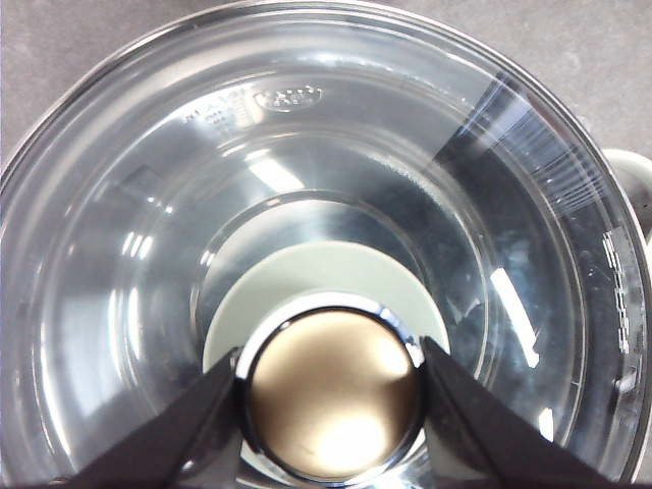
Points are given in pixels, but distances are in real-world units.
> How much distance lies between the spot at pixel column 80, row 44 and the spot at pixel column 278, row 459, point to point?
29.6 centimetres
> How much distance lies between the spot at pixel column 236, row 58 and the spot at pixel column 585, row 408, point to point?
18.4 centimetres
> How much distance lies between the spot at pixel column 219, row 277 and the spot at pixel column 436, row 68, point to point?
15.6 centimetres
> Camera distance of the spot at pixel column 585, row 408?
18.1 centimetres
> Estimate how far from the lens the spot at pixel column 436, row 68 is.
16.6 centimetres
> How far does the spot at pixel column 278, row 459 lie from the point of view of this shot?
9.4 centimetres
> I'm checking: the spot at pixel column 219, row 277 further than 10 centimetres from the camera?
yes
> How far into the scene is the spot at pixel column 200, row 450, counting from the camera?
7.7 centimetres
